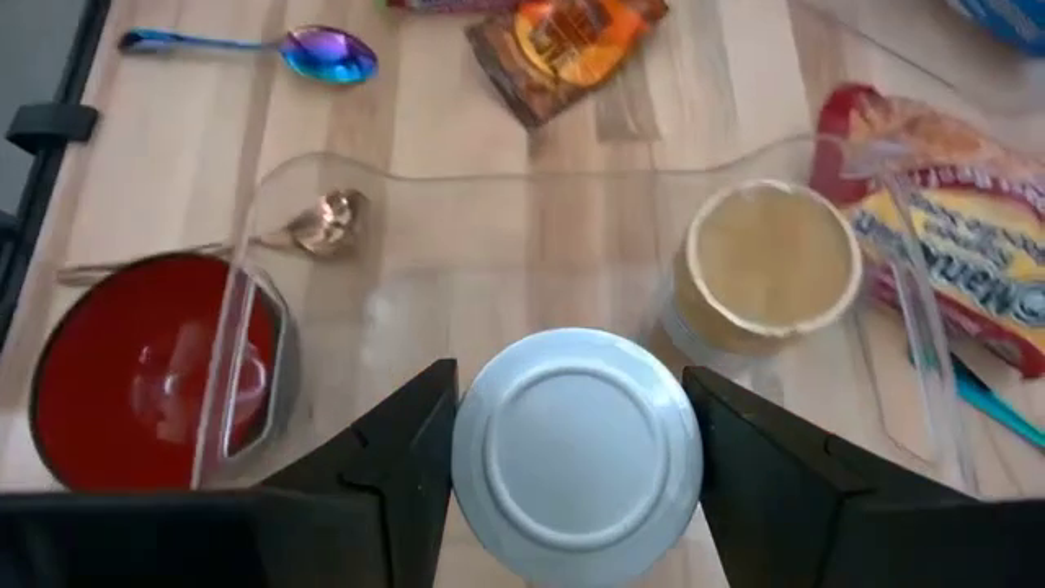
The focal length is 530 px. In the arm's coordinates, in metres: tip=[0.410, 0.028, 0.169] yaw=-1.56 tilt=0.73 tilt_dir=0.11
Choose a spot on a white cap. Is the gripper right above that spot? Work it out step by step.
White cap: at (578, 456)
Spot straight below the gripper: (574, 386)
Offset right in the image: about 0.001 m
Offset up in the image: about -0.015 m
Image right, in the arm's axes = (cos(yaw), sin(yaw)) = (cos(-1.56), sin(-1.56)) = (0.011, -1.000)
Image up, in the arm's axes = (-sin(yaw), cos(yaw)) = (1.000, 0.011)
Move = offset right * image right + offset up * image up = 0.001 * (0.011, -1.000) + (-0.015) * (1.000, 0.011) = (-0.015, -0.001) m
New position = tip + move = (0.410, 0.028) + (-0.015, -0.001) = (0.395, 0.027) m
Distance to move = sqrt((-0.015)^2 + (-0.001)^2) = 0.015 m
Lined up (within 0.02 m)? 0.015 < 0.02, so yes
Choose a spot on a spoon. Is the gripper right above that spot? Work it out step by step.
Spoon: at (324, 54)
Spot straight below the gripper: (574, 386)
Offset right in the image: about -0.160 m
Offset up in the image: about 0.257 m
Image right, in the arm's axes = (cos(yaw), sin(yaw)) = (cos(-1.56), sin(-1.56)) = (0.011, -1.000)
Image up, in the arm's axes = (-sin(yaw), cos(yaw)) = (1.000, 0.011)
Move = offset right * image right + offset up * image up = -0.160 * (0.011, -1.000) + 0.257 * (1.000, 0.011) = (0.255, 0.163) m
New position = tip + move = (0.410, 0.028) + (0.255, 0.163) = (0.665, 0.191) m
Distance to move = sqrt(0.255^2 + 0.163^2) = 0.303 m
Lined up (within 0.02 m)? 0.303 >= 0.02, so no
